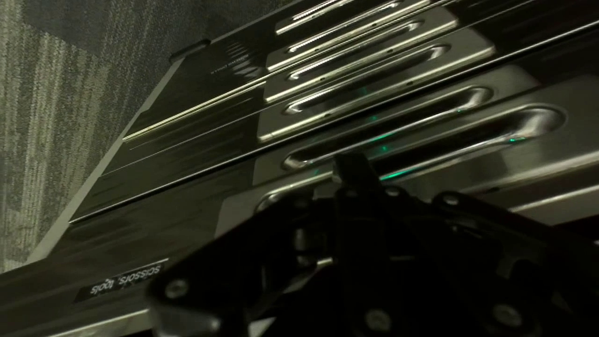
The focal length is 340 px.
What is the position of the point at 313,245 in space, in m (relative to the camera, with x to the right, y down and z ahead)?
(0.005, 0.027, 0.122)

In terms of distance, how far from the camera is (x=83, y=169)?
124.8 cm

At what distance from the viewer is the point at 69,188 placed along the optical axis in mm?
1297

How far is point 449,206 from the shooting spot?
0.12 metres

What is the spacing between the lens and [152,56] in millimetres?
1019

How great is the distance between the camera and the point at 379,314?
0.07 meters

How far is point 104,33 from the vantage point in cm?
98.2

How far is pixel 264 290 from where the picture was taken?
106 mm

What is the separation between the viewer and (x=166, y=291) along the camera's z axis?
84 mm

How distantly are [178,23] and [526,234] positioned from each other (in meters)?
1.05

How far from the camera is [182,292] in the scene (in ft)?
0.28

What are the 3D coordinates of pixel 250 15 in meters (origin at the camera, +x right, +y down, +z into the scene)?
(-0.138, -0.429, 0.952)

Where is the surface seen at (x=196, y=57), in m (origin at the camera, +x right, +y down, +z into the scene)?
(-0.209, -0.225, 0.689)
